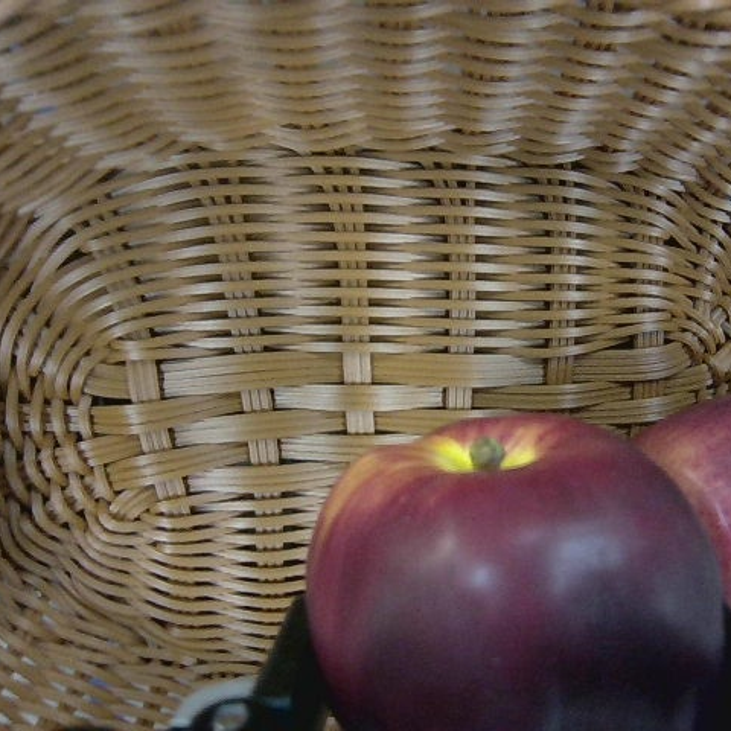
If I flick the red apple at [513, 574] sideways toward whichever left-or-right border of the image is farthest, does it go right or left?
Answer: left
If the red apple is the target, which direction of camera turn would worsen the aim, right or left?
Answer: left
